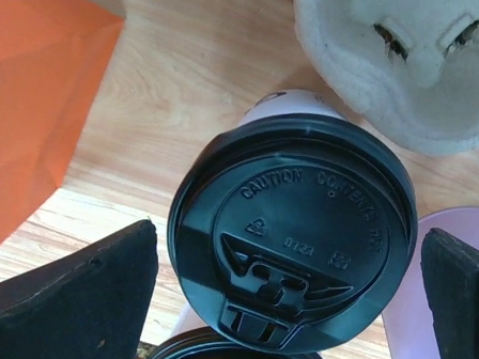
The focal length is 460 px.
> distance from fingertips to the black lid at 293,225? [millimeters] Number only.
3
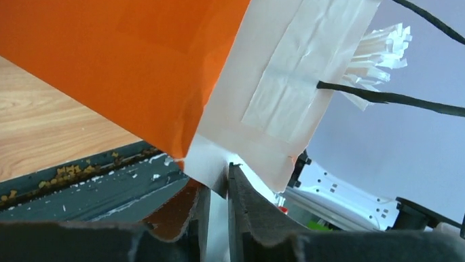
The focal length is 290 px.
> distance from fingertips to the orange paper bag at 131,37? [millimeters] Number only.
75
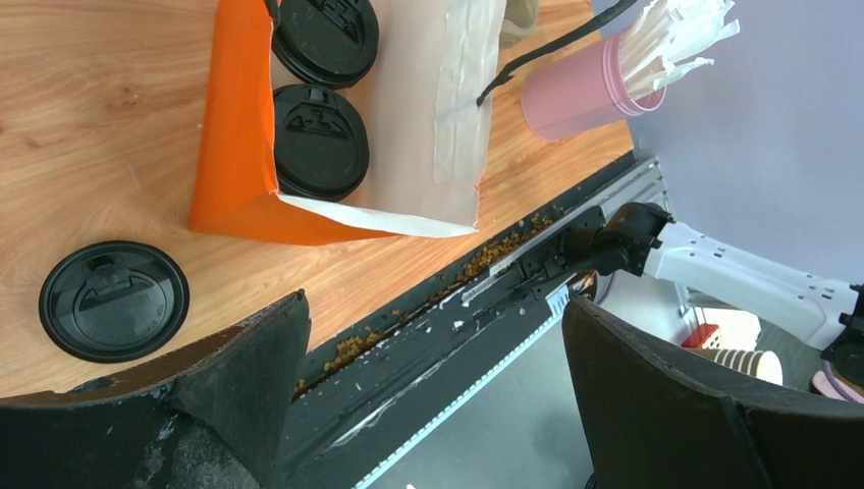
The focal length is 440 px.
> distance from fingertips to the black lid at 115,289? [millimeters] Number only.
309
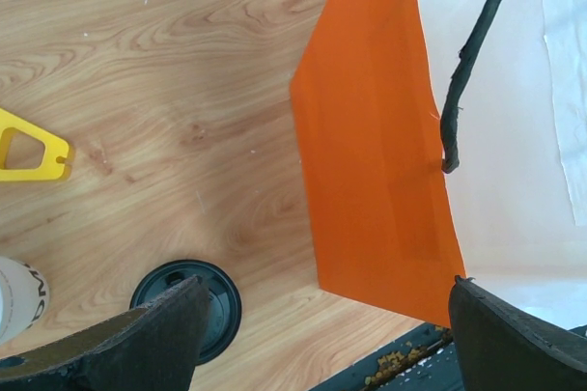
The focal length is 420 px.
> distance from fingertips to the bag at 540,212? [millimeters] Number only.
143
